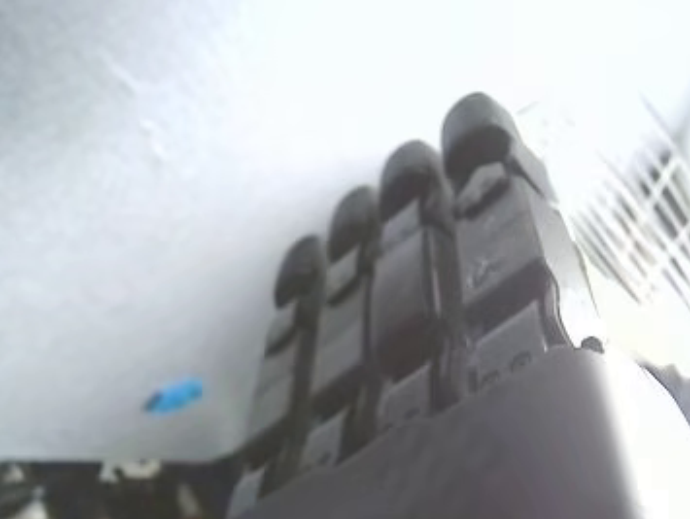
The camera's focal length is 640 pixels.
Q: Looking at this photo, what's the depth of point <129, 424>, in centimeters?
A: 56.3 centimeters.
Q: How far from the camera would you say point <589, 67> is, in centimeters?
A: 38.7 centimeters.
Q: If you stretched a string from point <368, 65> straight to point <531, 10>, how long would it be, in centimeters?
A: 8.3 centimeters.
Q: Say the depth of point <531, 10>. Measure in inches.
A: 12.1 inches.
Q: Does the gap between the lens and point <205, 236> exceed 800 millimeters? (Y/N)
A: N.
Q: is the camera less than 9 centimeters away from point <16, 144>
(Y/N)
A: N.
